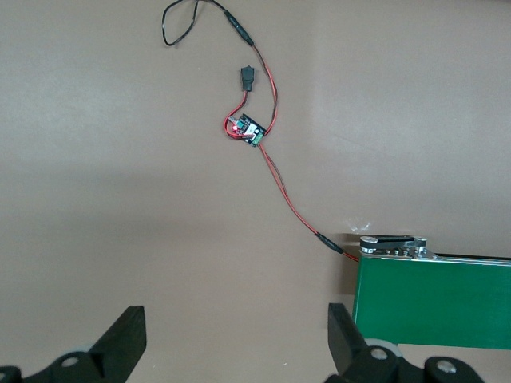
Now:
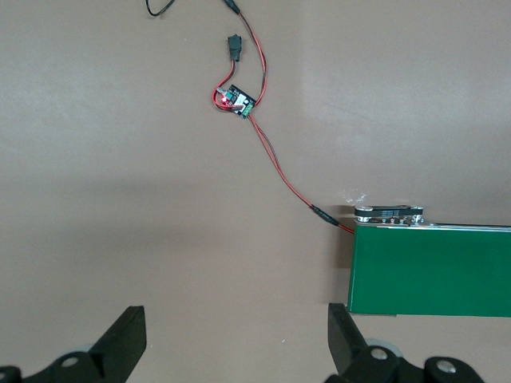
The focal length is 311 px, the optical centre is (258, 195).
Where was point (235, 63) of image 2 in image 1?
[247, 93]
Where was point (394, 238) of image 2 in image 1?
[398, 269]
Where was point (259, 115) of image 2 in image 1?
[268, 144]
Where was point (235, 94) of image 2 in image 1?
[246, 123]
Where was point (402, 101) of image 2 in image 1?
[408, 134]
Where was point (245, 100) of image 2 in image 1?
[256, 130]
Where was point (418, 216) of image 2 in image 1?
[422, 247]
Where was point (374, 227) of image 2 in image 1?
[379, 258]
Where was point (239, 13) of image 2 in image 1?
[252, 45]
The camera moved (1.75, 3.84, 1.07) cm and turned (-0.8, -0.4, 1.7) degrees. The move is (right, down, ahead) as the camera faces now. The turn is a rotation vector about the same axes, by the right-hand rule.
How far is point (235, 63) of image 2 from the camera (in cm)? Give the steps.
Match in image 1: (247, 93)
Lens distortion: small
With the camera's turn undone = (247, 93) rotated by (0.8, 0.4, -1.7) degrees = (246, 89)
Parallax in y = 89 - 63 = 26 px
Pixels from centre = 89 - 195 = -106 px
Depth = (focal length * move down - pixels from centre * move ahead) / parallax = (311 * 3.84 - (-106) * 1.07) / 26 = (1194.24 - (-113.42)) / 26 = 1307.66 / 26 = 50.3 cm
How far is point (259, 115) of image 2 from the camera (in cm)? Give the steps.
Match in image 1: (268, 144)
Lens distortion: small
With the camera's turn undone = (268, 144) rotated by (0.8, 0.4, -1.7) degrees = (269, 139)
Parallax in y = 139 - 115 = 24 px
Pixels from centre = 139 - 195 = -56 px
Depth = (focal length * move down - pixels from centre * move ahead) / parallax = (311 * 3.84 - (-56) * 1.07) / 24 = (1194.24 - (-59.92)) / 24 = 1254.16 / 24 = 52.3 cm
